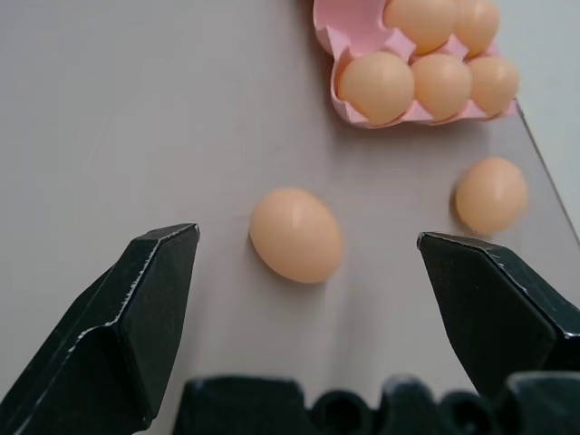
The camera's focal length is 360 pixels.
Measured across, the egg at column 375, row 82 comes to 39 mm.
